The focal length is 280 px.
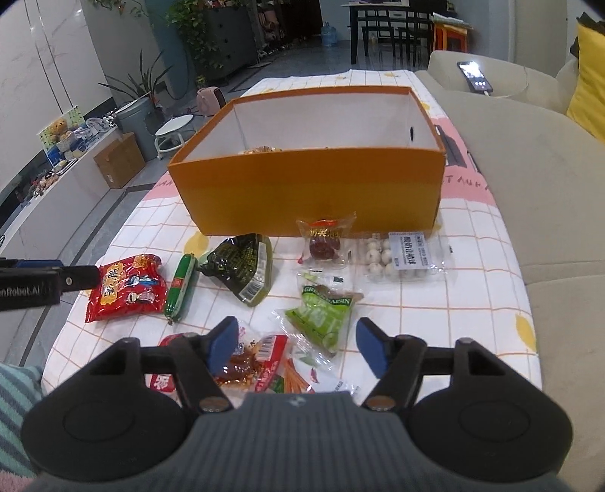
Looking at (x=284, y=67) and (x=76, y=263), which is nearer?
(x=76, y=263)

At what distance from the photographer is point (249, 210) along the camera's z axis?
317 millimetres

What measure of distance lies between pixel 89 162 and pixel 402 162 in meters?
1.777

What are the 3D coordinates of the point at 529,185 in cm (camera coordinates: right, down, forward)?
(38.2, -11.5, 34.0)

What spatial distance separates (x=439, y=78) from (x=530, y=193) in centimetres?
69.0

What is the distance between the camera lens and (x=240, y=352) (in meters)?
0.236

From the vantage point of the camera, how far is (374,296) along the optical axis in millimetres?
269

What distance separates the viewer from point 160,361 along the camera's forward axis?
0.079 meters

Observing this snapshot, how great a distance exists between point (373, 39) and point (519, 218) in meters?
4.561

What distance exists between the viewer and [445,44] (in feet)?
5.665

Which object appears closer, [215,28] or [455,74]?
[455,74]

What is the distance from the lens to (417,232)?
0.953 ft

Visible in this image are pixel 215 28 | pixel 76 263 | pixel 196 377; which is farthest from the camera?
pixel 215 28

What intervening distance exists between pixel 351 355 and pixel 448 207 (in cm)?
23.0

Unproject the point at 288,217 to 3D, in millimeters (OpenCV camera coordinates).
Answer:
(-11, -43, 316)

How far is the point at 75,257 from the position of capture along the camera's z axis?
3.610 feet

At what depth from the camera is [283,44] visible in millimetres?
4079
